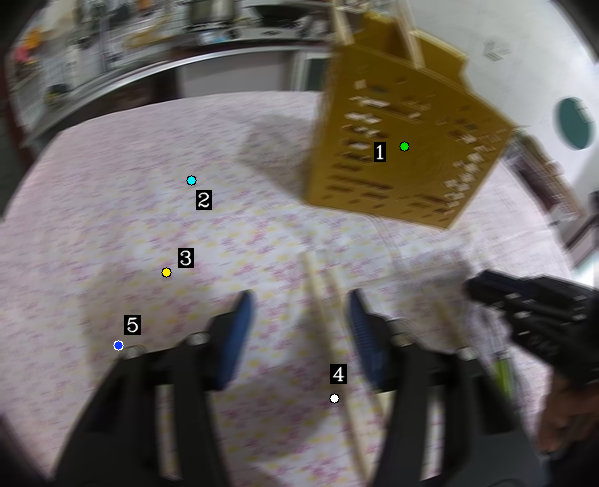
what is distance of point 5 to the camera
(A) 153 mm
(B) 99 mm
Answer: B
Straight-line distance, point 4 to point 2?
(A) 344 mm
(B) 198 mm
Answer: B
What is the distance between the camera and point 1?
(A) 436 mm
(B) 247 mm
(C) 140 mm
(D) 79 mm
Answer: C
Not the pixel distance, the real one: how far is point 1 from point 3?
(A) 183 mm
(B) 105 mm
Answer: A
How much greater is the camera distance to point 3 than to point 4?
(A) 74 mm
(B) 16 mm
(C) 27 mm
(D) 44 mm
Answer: C
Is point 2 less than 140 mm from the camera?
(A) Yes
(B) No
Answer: B
